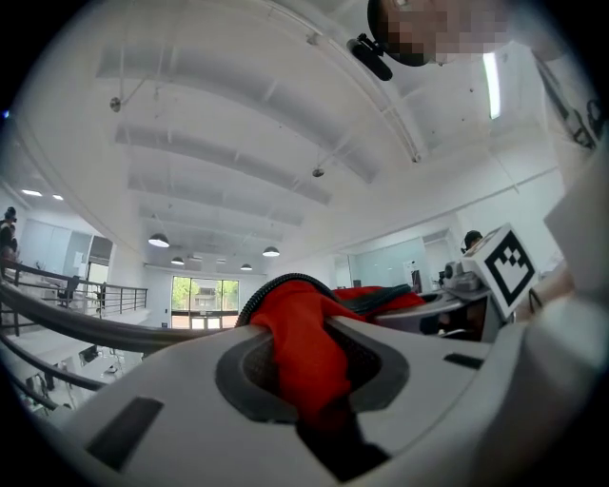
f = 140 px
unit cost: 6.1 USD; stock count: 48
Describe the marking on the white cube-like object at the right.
A black-and-white square fiducial marker

Depth to the white beamed ceiling near column 237, row 144, please. In cm, please.
Depth: 236 centimeters.

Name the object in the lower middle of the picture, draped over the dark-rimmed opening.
It is a piece of bright red fabric.

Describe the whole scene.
A wide fisheye view shows a bright, white-walled room with a high beamed ceiling and hanging lamps. Bright red fabric lies in the foreground among pale grey and black equipment, with a dark railing on the left and windows in the distance. Part of a person is visible at the top right, with their face blurred out.

Is the spot at column 367, row 222 nearer the camera than the spot at column 171, row 226 is?
Yes.

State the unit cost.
The unit cost is 6.1 USD.

